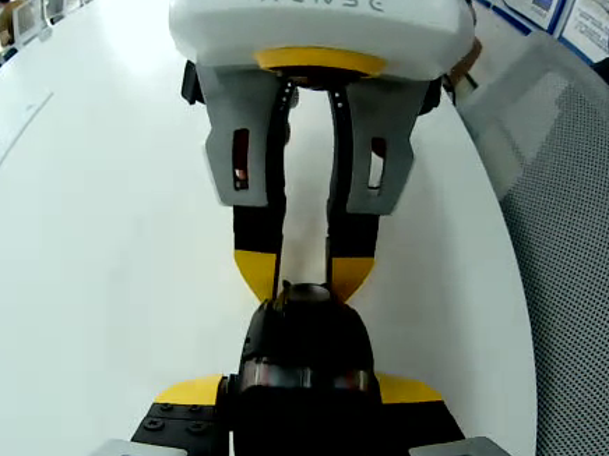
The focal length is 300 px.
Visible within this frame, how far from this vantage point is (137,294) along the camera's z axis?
0.178 m

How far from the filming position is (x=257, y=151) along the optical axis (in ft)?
0.392

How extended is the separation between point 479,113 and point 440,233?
0.189 meters

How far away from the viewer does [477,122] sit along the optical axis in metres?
0.295

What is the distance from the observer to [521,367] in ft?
0.502

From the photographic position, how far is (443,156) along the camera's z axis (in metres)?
0.253

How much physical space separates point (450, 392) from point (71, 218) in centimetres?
32.9

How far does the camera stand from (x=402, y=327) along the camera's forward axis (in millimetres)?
173

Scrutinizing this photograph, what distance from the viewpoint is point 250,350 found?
0.092 m

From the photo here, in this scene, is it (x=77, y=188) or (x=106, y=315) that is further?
(x=77, y=188)

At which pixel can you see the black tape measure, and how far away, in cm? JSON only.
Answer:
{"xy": [303, 426], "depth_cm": 7.2}

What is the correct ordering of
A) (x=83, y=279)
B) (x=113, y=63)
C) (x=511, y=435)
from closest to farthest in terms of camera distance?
(x=511, y=435) → (x=83, y=279) → (x=113, y=63)

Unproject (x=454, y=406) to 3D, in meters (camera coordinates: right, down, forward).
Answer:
(0.094, 0.113, 0.144)

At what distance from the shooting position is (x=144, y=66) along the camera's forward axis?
13.68 inches

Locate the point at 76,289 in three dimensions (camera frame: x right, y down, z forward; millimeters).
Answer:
(-177, 46, 176)

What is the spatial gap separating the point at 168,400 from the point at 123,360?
0.110 m

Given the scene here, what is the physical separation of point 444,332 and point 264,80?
0.586ft

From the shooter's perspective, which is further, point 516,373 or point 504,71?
point 504,71
